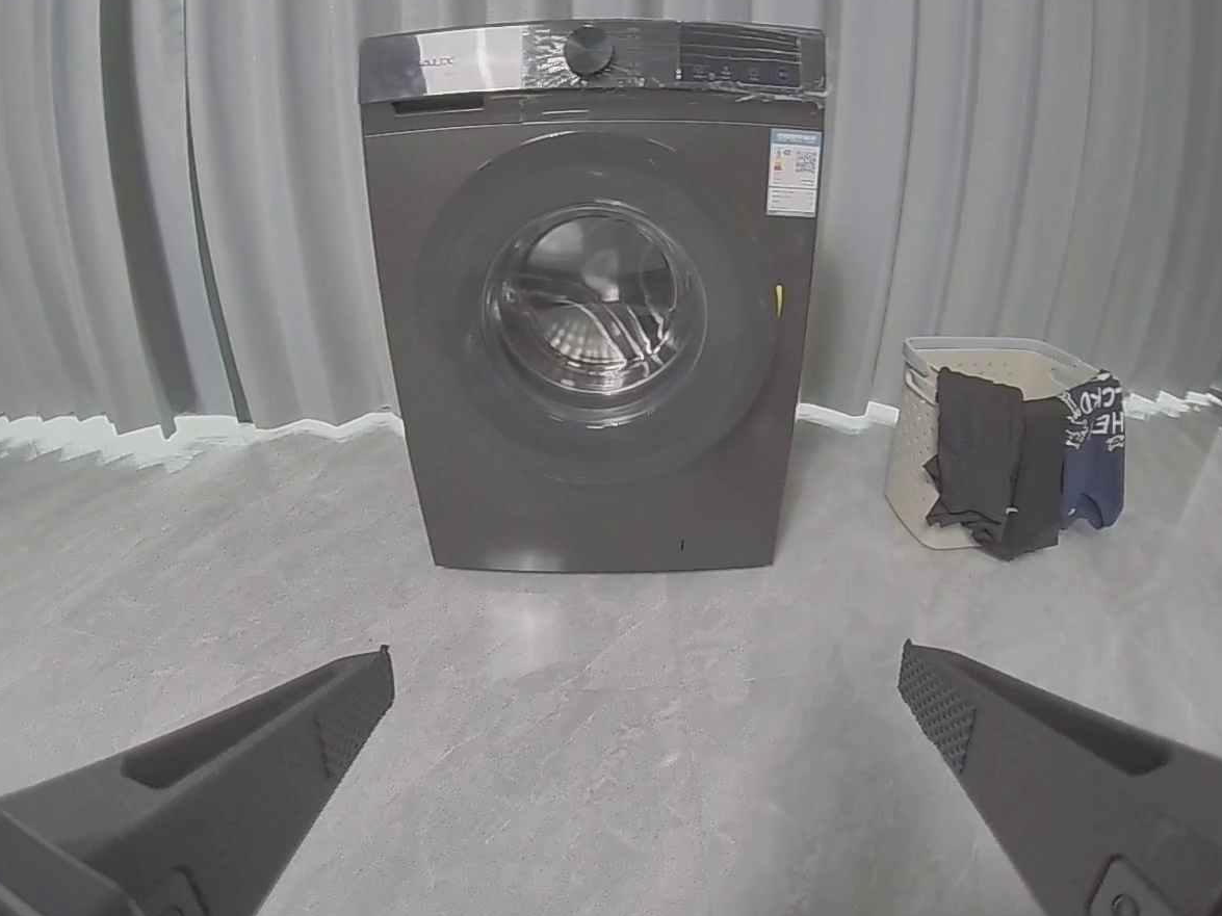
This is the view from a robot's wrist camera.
Prompt: With the dark grey washing machine @ (590, 195) in the right hand and the black garment @ (979, 445) in the left, each pinched across its width, which hand has the larger gap between its fingers, right arm or left arm?
[a] right arm
[b] left arm
Response: a

Prompt: Would recording the width of the black garment @ (979, 445) in place of the width of the dark grey washing machine @ (590, 195) overestimate or underestimate the true width of the dark grey washing machine @ (590, 195)?
[a] overestimate
[b] underestimate
Response: b

